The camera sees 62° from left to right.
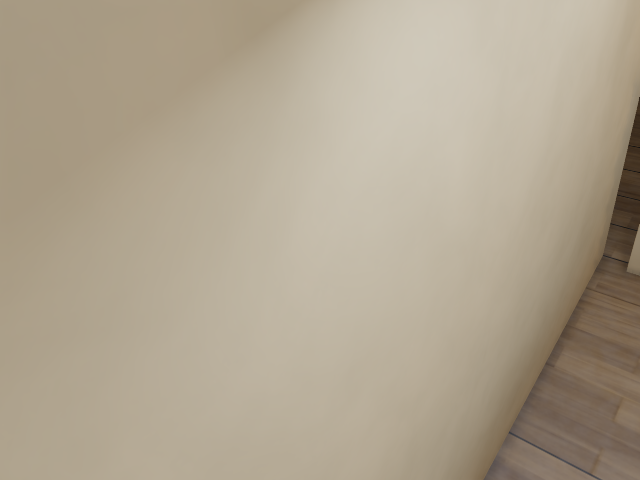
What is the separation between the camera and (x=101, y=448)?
38.6 centimetres

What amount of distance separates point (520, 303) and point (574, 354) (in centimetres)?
75.5

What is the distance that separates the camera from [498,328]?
1.190 metres

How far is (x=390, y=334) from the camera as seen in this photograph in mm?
731

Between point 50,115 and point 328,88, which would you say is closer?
point 50,115

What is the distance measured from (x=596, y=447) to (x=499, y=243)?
102.2 centimetres

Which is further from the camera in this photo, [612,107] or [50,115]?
[612,107]

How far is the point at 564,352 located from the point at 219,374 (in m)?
1.726

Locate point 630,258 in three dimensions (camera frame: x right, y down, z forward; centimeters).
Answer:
(118.7, 7.1, 203.3)

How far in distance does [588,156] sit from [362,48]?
3.624ft

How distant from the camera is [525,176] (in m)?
0.996

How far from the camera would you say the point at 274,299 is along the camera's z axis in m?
0.496

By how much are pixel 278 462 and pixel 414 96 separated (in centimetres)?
43.4

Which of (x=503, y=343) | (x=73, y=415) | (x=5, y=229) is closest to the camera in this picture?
(x=5, y=229)

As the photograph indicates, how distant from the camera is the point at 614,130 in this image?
153.8cm

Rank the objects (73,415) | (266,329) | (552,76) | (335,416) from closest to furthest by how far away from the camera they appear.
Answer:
1. (73,415)
2. (266,329)
3. (335,416)
4. (552,76)

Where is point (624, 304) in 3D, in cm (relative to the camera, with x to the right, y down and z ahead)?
(113.1, 24.0, 197.7)

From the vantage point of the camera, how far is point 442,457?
3.786 feet

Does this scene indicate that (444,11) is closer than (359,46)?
No

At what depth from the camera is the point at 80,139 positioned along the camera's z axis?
303mm

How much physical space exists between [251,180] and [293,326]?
0.582 ft

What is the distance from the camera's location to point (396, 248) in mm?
664

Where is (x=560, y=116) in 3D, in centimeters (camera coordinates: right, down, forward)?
(47.7, -24.5, 105.6)
